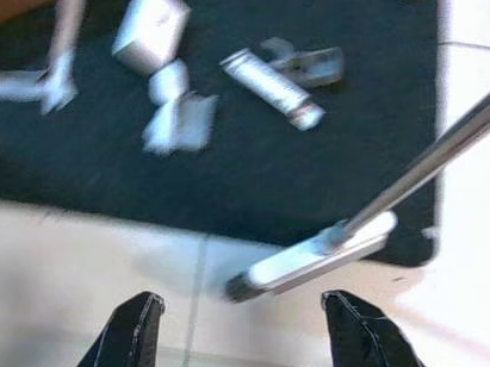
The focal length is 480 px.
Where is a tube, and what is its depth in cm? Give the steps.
Position in the image: (273, 87)
Opposite edges: (232, 56), (317, 122)
Span in the image = √((317 - 232)² + (122 - 56)²) = 108 px
Actual span ≈ 18.1 cm
Distance from the camera = focal length × actual span / span in the image = 480 × 18.1 / 108 = 80.4 cm
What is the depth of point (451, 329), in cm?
71.6
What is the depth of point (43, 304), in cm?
74.2
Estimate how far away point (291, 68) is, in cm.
78.4
